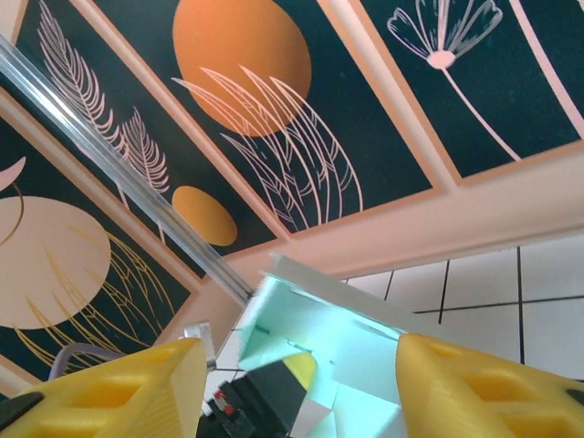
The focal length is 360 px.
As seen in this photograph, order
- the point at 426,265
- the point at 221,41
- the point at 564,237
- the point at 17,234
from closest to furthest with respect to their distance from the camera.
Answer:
the point at 564,237 < the point at 221,41 < the point at 426,265 < the point at 17,234

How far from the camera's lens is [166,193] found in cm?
83.4

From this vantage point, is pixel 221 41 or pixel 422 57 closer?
pixel 422 57

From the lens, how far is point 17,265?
25.81 inches

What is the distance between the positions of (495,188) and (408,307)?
212mm

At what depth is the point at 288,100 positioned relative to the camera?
1.774 feet

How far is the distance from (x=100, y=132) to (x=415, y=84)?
0.660 metres

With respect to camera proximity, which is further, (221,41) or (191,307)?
(191,307)

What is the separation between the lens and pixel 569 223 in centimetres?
47.5

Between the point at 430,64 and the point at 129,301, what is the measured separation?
716 mm

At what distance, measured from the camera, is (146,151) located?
2.495ft

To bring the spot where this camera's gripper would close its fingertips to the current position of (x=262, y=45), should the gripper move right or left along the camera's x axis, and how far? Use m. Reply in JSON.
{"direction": "left", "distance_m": 0.043}

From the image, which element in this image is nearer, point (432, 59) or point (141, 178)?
point (432, 59)

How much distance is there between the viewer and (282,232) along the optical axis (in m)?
0.752

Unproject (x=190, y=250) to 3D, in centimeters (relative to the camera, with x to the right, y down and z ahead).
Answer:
(-25.0, 6.8, 88.9)

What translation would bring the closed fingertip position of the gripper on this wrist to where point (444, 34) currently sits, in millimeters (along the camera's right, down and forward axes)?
(170, -247, 309)

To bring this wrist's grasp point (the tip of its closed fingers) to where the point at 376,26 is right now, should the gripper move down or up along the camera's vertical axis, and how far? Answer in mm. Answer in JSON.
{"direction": "up", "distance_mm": 268}

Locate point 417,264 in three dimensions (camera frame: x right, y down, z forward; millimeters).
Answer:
(212, 70, 608)

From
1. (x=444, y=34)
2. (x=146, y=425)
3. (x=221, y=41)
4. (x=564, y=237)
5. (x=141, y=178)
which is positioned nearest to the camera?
(x=146, y=425)

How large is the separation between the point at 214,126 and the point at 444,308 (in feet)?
1.555

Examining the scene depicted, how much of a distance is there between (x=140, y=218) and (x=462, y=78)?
0.709 metres

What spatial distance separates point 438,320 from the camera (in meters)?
0.496

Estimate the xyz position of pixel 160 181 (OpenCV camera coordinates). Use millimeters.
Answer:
(-297, -94, 811)

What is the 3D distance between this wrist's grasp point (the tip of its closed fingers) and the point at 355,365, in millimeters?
140

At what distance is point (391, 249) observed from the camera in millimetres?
655

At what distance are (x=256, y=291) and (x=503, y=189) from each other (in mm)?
646

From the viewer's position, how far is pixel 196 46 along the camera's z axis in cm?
54.1
